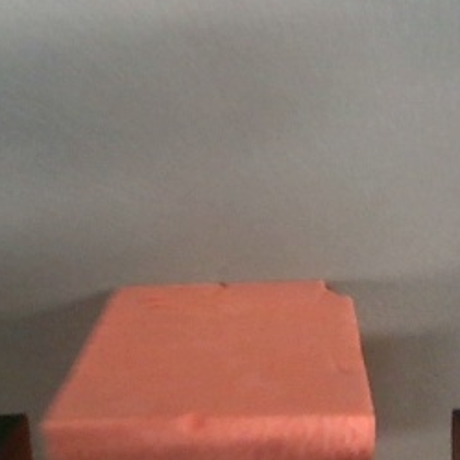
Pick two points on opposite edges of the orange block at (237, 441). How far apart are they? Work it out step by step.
Actual span ≈ 5.6 cm
Endpoints: (47, 441), (372, 441)
Span in pixels = 372 - 47 = 325 px
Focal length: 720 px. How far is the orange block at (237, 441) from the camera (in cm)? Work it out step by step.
Distance = focal length * actual span / span in pixels = 720 * 5.6 / 325 = 12.4 cm
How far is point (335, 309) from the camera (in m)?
0.170
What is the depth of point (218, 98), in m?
0.171
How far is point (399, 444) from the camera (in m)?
0.196
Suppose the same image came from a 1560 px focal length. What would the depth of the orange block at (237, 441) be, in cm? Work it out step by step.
Distance = focal length * actual span / span in pixels = 1560 * 5.6 / 325 = 26.9 cm
